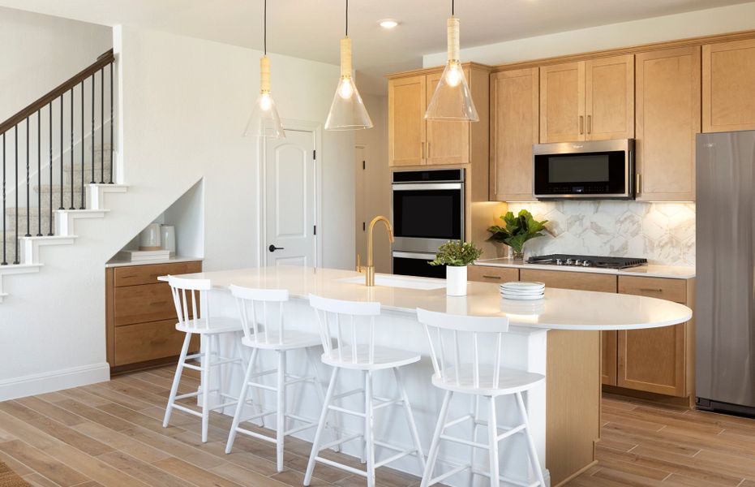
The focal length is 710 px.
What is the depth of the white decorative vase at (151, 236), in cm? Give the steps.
Edge pixels: (151, 223), (151, 250)
Actual size ≈ 22.0 cm
Size in pixels = 250 − 223 = 27 px
Distance = focal length × actual size / size in pixels = 710 × 22.0 / 27 = 578.5 cm
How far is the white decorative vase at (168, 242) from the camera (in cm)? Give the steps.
Edge pixels: (169, 224), (170, 256)
Actual size ≈ 26.2 cm
Size in pixels = √((170 − 169)² + (256 − 224)²) = 32 px
Distance = focal length × actual size / size in pixels = 710 × 26.2 / 32 = 581.3 cm
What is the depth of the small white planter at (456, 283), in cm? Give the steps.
Edge pixels: (456, 265), (456, 296)
Actual size ≈ 15.0 cm
Size in pixels = 296 − 265 = 31 px
Distance = focal length × actual size / size in pixels = 710 × 15.0 / 31 = 343.5 cm
